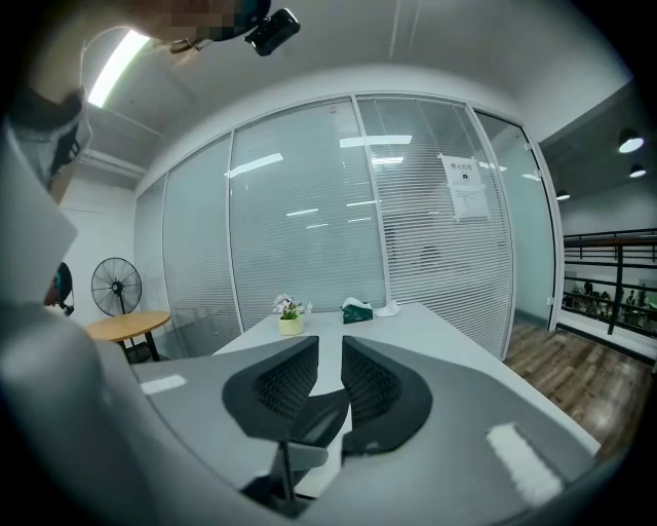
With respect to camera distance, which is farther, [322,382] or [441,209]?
[441,209]

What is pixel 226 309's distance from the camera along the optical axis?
1049 mm

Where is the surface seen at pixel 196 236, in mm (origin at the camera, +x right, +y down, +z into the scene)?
(-1140, -214, 1065)

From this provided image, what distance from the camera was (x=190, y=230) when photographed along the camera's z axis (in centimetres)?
107.5

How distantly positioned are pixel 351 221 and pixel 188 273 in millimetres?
1457

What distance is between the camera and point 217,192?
1.019 metres

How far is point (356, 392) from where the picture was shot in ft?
0.271

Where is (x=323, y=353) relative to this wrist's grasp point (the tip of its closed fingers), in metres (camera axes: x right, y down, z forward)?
(-0.018, 0.265, 0.384)

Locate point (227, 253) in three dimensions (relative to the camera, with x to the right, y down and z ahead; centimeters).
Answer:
(-76.6, -6.5, 102.2)

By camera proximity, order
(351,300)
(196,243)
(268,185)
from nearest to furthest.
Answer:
1. (351,300)
2. (268,185)
3. (196,243)

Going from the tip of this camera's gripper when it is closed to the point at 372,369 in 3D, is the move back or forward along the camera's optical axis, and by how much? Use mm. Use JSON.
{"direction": "back", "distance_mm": 33}

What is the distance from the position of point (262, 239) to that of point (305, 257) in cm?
32.5

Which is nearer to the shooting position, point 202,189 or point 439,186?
point 439,186

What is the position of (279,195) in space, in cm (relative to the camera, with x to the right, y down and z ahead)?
(-33.9, -43.8, 95.0)

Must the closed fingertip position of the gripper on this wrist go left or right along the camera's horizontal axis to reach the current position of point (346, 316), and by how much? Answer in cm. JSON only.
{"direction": "right", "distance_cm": 8.1}

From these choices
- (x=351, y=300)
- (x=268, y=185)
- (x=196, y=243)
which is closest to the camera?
(x=351, y=300)

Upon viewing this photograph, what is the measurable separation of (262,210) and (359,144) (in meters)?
0.783

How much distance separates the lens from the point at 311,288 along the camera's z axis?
950 millimetres

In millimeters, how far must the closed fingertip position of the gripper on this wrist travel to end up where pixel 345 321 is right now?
663

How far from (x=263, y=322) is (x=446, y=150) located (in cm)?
164.0

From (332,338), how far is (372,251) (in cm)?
53.4

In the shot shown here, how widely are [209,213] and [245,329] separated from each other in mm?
962

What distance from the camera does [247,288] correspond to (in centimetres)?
101.3

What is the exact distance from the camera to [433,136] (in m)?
0.785

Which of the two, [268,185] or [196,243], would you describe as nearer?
[268,185]

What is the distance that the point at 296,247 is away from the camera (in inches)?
37.43

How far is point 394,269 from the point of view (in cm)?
87.2
